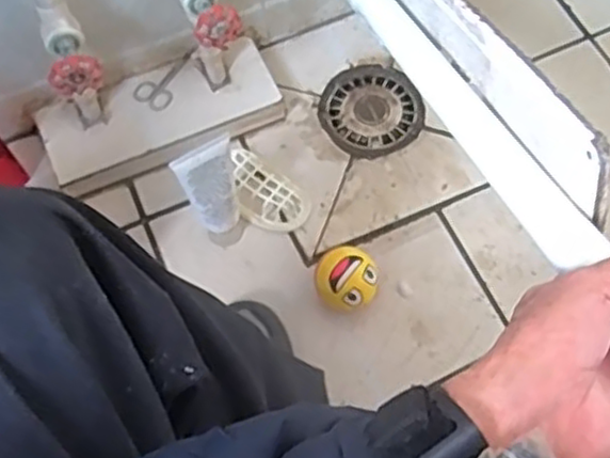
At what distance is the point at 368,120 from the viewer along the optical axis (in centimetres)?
89.4

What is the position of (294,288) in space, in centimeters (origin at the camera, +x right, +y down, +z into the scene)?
(-1.0, 6.3, 80.2)

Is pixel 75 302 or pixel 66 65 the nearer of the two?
pixel 75 302

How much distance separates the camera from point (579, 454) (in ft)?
0.997

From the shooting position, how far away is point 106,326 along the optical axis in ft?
1.191

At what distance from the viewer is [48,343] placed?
0.332 metres

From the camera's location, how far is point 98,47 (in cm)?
81.7

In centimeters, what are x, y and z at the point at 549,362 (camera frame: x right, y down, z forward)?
(10.3, 5.6, 31.1)

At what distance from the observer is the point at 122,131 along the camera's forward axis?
859 millimetres

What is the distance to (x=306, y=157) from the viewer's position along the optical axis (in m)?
0.874

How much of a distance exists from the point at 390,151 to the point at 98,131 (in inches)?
13.27

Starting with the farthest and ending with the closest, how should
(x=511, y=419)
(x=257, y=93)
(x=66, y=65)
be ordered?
(x=257, y=93) > (x=66, y=65) > (x=511, y=419)

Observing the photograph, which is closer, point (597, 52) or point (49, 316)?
point (49, 316)

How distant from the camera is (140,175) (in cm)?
86.0

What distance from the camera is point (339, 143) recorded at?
2.895ft

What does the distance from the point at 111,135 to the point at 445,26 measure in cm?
44.9

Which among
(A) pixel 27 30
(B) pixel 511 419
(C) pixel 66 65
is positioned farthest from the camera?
(A) pixel 27 30

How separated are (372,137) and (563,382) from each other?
600mm

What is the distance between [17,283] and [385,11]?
1.386ft

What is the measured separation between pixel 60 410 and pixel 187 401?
84 millimetres

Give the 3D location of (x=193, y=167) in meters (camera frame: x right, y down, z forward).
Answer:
(-0.102, -0.058, 0.692)

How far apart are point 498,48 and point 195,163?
1.037ft

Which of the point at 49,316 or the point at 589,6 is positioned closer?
the point at 49,316
